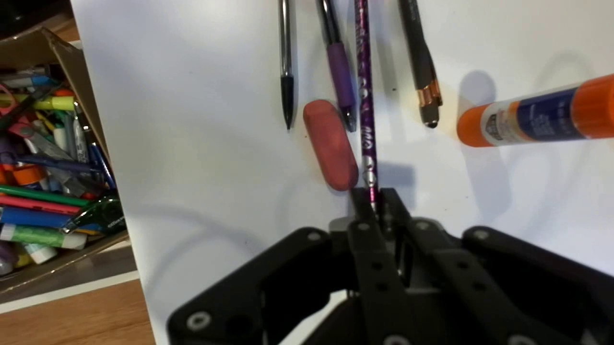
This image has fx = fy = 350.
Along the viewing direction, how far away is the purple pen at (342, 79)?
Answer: 219 mm
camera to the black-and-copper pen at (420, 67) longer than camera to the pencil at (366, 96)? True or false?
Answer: true
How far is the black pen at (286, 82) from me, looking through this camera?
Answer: 216 mm
